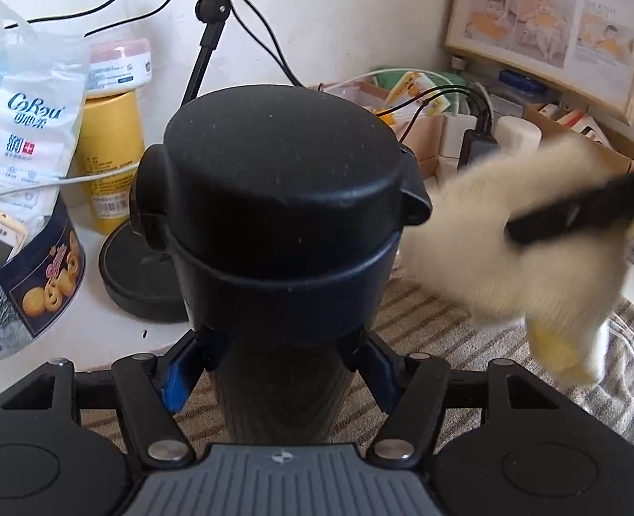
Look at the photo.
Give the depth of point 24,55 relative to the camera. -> 18.9 cm
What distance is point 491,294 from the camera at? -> 19.2 cm
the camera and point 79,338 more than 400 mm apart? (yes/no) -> No
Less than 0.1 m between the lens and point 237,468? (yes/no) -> Yes
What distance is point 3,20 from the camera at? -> 16.6 cm
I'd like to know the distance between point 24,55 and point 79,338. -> 23.6 cm
